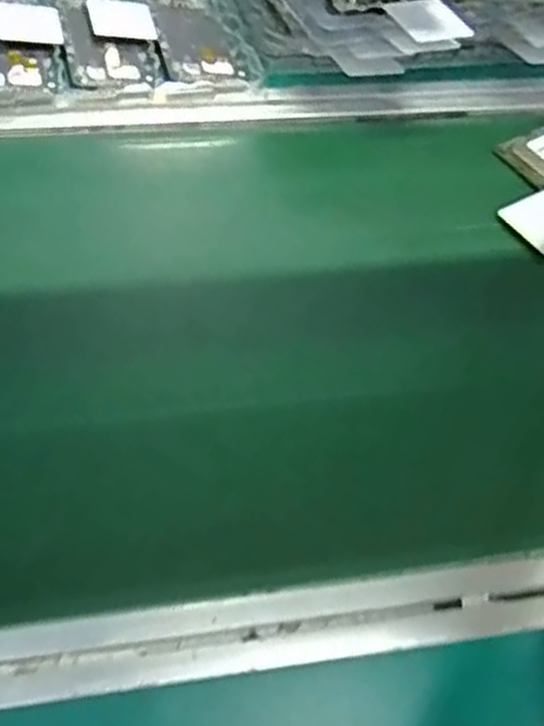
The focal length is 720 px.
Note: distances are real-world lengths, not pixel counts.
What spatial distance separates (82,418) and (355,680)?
224 millimetres

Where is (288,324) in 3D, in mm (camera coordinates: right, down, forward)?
(8, -25, 509)

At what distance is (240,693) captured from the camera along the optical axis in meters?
0.381

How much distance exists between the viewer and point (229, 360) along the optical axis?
1.616 ft

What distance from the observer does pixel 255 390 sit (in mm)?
494

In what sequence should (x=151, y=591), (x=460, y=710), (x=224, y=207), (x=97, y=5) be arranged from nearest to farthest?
(x=460, y=710), (x=151, y=591), (x=224, y=207), (x=97, y=5)

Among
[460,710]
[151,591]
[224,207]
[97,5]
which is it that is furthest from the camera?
[97,5]

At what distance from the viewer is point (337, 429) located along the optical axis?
0.501 meters

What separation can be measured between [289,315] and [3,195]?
24.7 centimetres

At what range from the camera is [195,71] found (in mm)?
655

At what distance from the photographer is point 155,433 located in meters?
0.468

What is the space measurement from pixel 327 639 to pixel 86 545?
15.6 cm

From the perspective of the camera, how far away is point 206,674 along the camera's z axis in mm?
381

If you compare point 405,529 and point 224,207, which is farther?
point 224,207

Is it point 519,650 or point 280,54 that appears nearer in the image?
point 519,650

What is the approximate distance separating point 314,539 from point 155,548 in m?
0.106

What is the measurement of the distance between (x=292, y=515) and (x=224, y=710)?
143 mm

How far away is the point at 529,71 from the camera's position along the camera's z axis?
0.735 metres

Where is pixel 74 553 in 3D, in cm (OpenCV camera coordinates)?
(-12.4, 12.1, 43.3)

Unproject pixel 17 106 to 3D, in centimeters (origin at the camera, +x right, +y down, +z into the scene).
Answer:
(-21.8, -21.8, 60.4)

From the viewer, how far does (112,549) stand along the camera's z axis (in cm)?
44.5

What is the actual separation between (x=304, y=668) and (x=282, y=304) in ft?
0.789

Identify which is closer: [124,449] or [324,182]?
[124,449]
